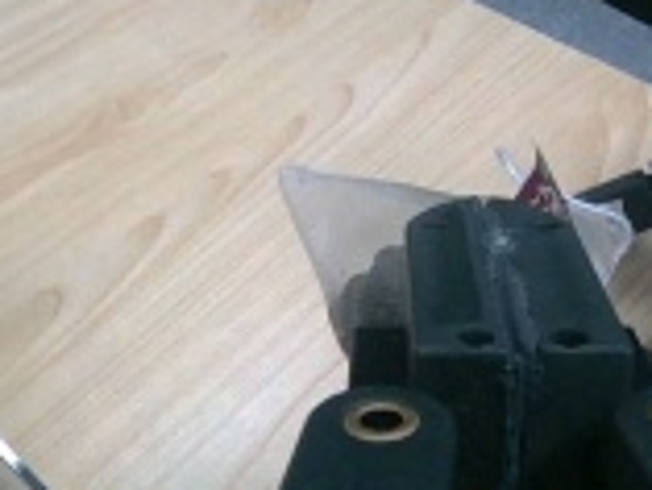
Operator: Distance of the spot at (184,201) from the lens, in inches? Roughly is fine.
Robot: 14 inches
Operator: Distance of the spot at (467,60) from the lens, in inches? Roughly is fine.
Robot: 17 inches
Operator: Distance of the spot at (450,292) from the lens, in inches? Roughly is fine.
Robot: 4 inches
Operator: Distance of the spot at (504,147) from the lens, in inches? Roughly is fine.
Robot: 15 inches
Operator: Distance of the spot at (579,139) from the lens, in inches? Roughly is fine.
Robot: 16 inches
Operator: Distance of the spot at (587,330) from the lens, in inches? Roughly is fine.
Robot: 3 inches
